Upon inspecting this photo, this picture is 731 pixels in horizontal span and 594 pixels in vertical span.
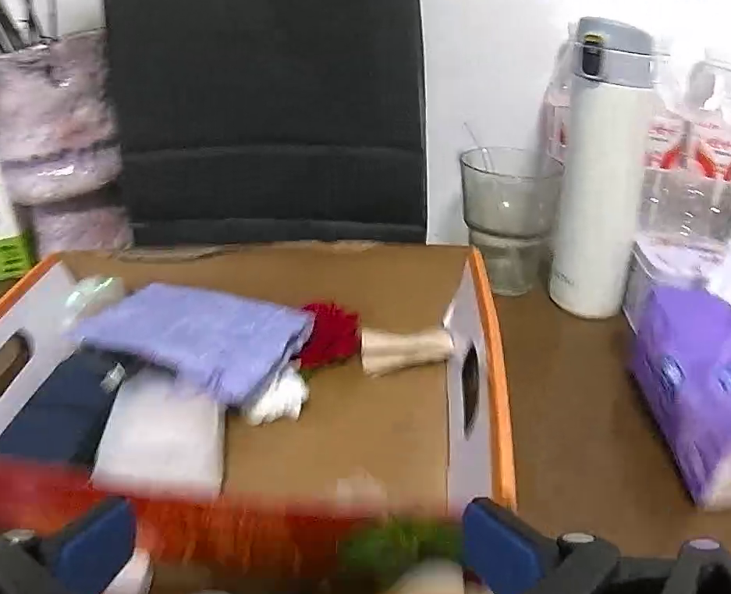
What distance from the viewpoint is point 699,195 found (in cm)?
45.7

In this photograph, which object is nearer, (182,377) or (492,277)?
(182,377)

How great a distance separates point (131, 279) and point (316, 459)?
0.693 ft

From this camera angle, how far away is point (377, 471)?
0.308 m

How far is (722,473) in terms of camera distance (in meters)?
0.258

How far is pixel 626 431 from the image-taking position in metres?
0.331

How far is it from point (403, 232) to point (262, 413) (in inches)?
7.46

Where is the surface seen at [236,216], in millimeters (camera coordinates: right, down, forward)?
(-104, -67, 465)

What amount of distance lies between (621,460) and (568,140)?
231 millimetres

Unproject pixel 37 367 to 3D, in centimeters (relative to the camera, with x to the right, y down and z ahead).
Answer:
(-23.1, 4.5, 36.2)

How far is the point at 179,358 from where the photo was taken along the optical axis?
317 mm

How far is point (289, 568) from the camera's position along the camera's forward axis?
0.764 feet

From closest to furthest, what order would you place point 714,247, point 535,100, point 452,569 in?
point 452,569
point 714,247
point 535,100

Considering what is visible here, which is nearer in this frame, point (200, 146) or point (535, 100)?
point (200, 146)

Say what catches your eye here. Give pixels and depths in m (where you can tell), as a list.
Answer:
- purple tissue pack [722, 390]: 0.266 m
- glass tumbler [506, 211]
- white flask [597, 170]: 0.389 m

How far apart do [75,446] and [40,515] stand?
0.195 feet

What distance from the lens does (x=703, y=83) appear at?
43.5 centimetres

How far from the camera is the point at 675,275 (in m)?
0.380
